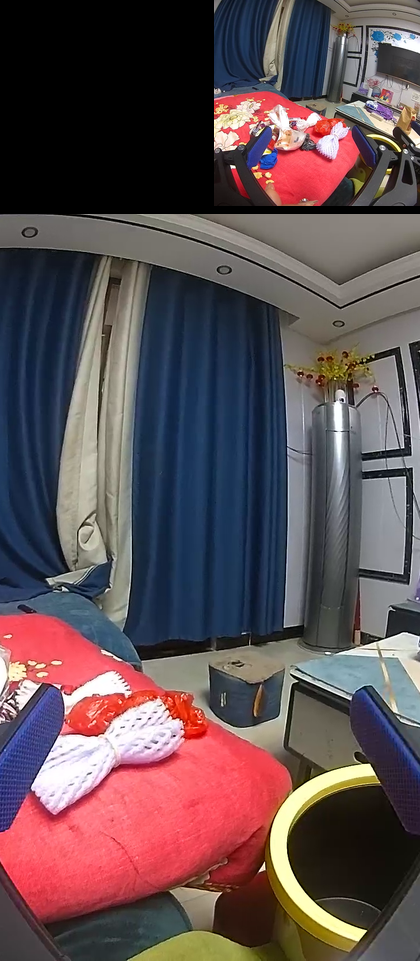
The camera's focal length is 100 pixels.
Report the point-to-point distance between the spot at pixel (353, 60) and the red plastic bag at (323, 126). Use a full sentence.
The estimated distance from the red plastic bag at (323, 126) to the spot at pixel (353, 60) is 2.53 metres.

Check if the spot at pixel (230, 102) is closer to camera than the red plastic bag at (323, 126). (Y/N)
N.

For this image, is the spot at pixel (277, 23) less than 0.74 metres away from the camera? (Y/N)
N.

